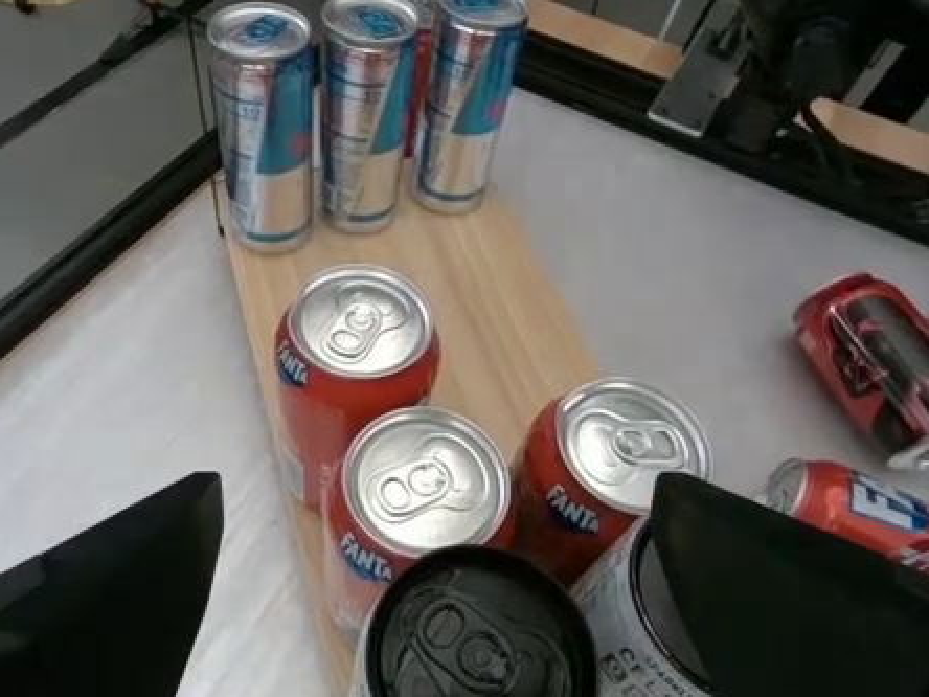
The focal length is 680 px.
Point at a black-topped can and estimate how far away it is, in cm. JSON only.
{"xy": [480, 647], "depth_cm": 15.7}
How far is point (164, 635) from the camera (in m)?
0.085
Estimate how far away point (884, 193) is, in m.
0.566
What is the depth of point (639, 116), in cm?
60.9
